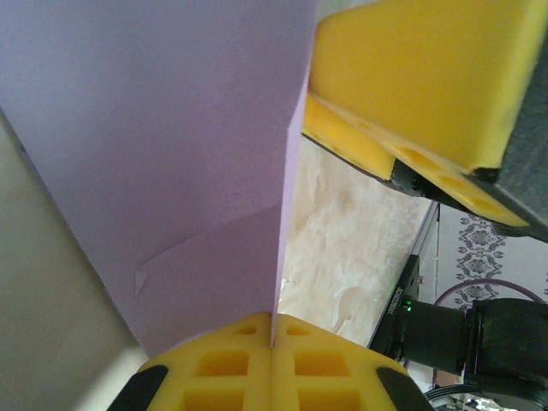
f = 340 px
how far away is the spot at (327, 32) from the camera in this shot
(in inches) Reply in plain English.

The distance between the lens and the spot at (327, 32) is 2.5 in.

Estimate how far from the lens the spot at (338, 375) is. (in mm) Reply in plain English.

Relative to the camera, the spot at (338, 375) sits at a depth of 71 mm.

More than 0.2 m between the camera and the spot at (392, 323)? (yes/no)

Yes

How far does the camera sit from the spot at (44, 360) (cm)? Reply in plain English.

In this image, the depth of the spot at (44, 360) is roughly 7.5 cm.

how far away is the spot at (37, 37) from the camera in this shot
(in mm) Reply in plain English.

The spot at (37, 37) sits 65 mm from the camera.

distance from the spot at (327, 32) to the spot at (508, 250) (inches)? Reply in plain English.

The Euclidean distance from the spot at (327, 32) to the spot at (508, 250) measures 25.6 in.

